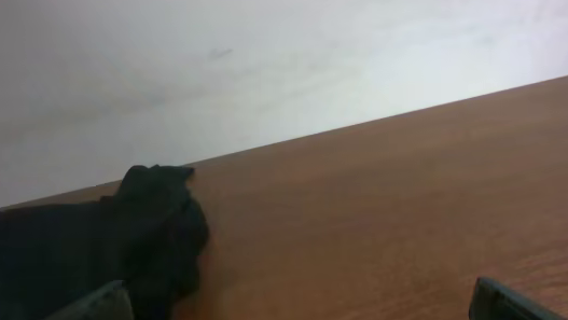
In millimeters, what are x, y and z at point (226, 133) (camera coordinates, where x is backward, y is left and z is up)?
(-621, 99, 47)

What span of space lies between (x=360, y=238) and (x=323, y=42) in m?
0.342

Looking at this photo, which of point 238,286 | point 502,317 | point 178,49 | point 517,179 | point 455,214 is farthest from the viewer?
point 178,49

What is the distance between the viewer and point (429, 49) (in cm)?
58.7

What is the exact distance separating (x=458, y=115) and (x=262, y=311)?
460mm

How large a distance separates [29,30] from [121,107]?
154 mm

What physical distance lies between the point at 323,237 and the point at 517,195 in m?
0.219

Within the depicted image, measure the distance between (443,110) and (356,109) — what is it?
15.4cm

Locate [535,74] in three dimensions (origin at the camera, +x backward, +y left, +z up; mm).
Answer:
(-623, -464, 158)

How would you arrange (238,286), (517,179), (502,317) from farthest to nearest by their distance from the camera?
(517,179), (238,286), (502,317)

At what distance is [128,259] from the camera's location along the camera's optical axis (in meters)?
0.312

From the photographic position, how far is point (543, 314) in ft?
0.219

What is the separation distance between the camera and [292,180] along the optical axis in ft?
1.617

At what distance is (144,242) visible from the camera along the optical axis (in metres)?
0.335

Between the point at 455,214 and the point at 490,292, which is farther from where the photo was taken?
the point at 455,214

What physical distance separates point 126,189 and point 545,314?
50.7cm

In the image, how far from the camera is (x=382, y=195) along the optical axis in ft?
1.377

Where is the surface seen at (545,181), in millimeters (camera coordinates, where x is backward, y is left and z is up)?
(-380, -299, -24)

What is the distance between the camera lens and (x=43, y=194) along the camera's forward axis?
641 mm

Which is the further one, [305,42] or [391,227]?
[305,42]

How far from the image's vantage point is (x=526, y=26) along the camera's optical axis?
583 millimetres

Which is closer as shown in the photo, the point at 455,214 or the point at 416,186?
the point at 455,214

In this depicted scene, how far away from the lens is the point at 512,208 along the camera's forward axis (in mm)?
352
